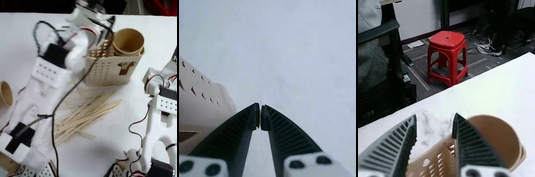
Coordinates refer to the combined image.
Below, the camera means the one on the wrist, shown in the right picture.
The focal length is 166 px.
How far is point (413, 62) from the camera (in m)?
1.83
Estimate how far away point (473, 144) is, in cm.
9.6
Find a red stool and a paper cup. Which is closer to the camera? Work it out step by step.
Red stool: at (447, 55), depth ≈ 132.8 cm
Paper cup: at (496, 140), depth ≈ 21.8 cm
Comparison: 21.8 < 132.8
Answer: paper cup
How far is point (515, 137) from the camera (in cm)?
19.0
